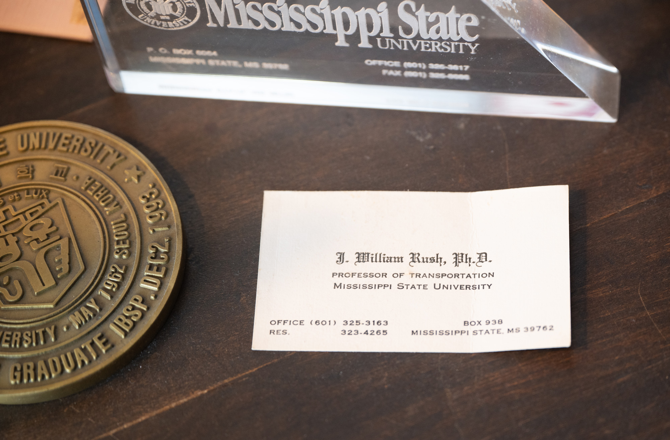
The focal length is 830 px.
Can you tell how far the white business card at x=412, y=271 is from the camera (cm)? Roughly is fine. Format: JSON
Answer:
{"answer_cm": 24}
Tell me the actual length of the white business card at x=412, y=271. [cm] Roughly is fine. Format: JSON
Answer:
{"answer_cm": 9}
